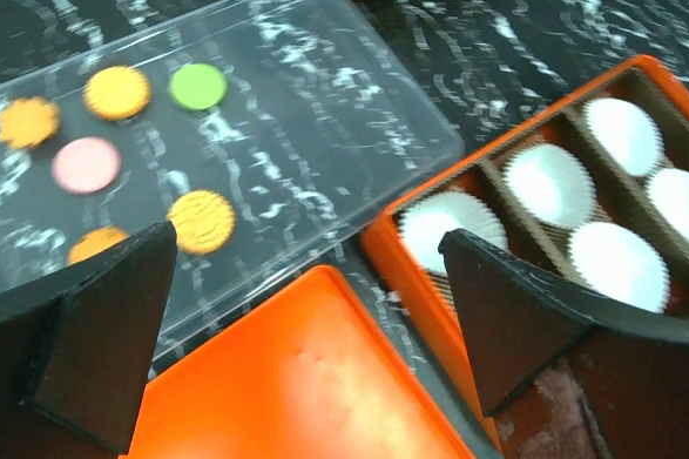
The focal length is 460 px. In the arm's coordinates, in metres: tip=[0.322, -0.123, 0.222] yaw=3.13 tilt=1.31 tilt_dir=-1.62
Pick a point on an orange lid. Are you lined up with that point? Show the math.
Orange lid: at (305, 382)
Going straight down, the gripper lands at: (274, 326)
Error right in the image ≈ 0.024 m
Error up in the image ≈ -0.038 m
Image right, in the arm's axes = (cos(yaw), sin(yaw)) = (cos(3.13), sin(3.13)) = (-1.000, 0.012)
Image up, in the arm's axes = (-sin(yaw), cos(yaw)) = (-0.012, -1.000)
Move = error right × image right + error up × image up = 0.024 × (-1.000, 0.012) + (-0.038) × (-0.012, -1.000) = (-0.024, 0.038) m
New position = tip + move = (0.322, -0.123) + (-0.024, 0.038) = (0.298, -0.085) m
Length of the move = √((-0.024)² + 0.038²) = 0.045 m
Lined up (within 0.02 m)? 0.045 ≥ 0.02, so no
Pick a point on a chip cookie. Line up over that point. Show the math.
Chip cookie: at (203, 217)
Going straight down, the gripper lands at: (274, 326)
Error right in the image ≈ -0.058 m
Error up in the image ≈ 0.074 m
Image right, in the arm's axes = (cos(yaw), sin(yaw)) = (cos(3.13), sin(3.13)) = (-1.000, 0.012)
Image up, in the arm's axes = (-sin(yaw), cos(yaw)) = (-0.012, -1.000)
Move = error right × image right + error up × image up = -0.058 × (-1.000, 0.012) + 0.074 × (-0.012, -1.000) = (0.057, -0.075) m
New position = tip + move = (0.322, -0.123) + (0.057, -0.075) = (0.379, -0.198) m
Length of the move = √(0.057² + (-0.075)²) = 0.094 m
Lined up to begin with (within 0.02 m)? 0.094 ≥ 0.02, so no
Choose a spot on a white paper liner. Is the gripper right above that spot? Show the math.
White paper liner: at (553, 186)
Going straight down, the gripper lands at: (274, 326)
Error right in the image ≈ 0.226 m
Error up in the image ≈ 0.116 m
Image right, in the arm's axes = (cos(yaw), sin(yaw)) = (cos(3.13), sin(3.13)) = (-1.000, 0.012)
Image up, in the arm's axes = (-sin(yaw), cos(yaw)) = (-0.012, -1.000)
Move = error right × image right + error up × image up = 0.226 × (-1.000, 0.012) + 0.116 × (-0.012, -1.000) = (-0.227, -0.113) m
New position = tip + move = (0.322, -0.123) + (-0.227, -0.113) = (0.095, -0.236) m
Length of the move = √((-0.227)² + (-0.113)²) = 0.254 m
Lined up (within 0.02 m)? 0.254 ≥ 0.02, so no
